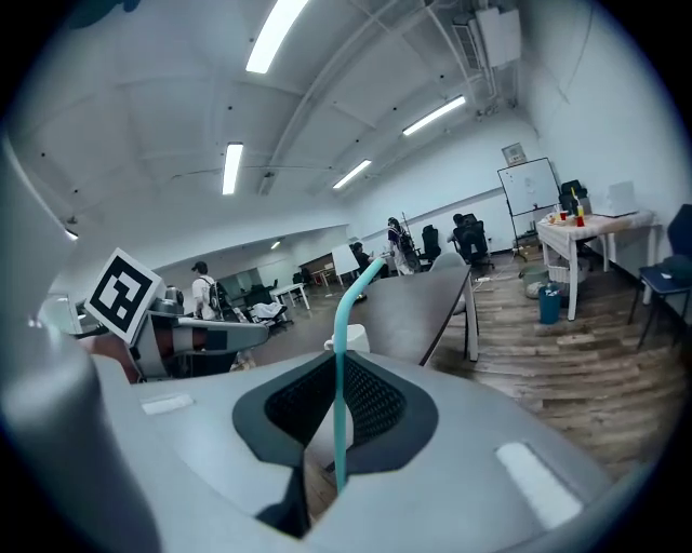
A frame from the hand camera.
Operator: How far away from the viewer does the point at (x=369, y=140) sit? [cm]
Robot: 296
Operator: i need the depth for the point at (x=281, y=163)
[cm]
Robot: 296
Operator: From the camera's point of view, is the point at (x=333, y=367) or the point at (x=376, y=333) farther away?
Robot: point at (x=376, y=333)
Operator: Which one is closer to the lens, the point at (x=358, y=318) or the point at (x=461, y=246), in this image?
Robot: point at (x=358, y=318)
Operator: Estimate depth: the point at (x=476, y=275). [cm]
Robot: 241
